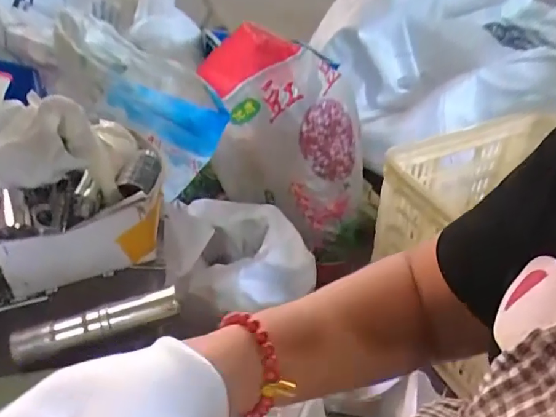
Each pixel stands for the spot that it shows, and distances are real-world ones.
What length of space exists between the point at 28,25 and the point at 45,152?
37.93 inches

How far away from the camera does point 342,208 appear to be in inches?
42.27

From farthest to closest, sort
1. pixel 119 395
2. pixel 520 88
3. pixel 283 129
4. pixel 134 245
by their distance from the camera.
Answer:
pixel 520 88, pixel 283 129, pixel 134 245, pixel 119 395

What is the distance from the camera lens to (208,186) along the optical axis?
1.038 meters

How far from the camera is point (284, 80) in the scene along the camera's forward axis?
0.976 m

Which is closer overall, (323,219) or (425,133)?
(323,219)

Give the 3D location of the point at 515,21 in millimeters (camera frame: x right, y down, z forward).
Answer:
(979, -769, 1962)

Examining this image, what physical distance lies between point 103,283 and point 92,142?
0.123 metres

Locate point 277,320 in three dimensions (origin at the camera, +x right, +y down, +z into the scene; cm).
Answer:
(-0.1, 7.1, 30.2)

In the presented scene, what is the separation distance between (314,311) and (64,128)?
0.248 metres

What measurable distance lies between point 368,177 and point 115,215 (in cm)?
86.4

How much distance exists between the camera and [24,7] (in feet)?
3.998

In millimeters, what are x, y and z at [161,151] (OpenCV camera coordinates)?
(-197, -96, 805)

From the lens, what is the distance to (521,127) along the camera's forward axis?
35.07 inches

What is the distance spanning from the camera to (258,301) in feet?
2.739

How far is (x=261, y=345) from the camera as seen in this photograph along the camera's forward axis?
0.275 metres

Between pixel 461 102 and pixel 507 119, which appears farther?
pixel 461 102

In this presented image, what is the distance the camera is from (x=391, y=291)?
37.2 centimetres

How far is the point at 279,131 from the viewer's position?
1.012 m

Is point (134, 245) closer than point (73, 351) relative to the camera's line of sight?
No

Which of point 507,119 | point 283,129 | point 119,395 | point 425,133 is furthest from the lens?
point 425,133

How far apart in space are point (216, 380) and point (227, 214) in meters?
0.738

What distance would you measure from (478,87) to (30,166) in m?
1.211
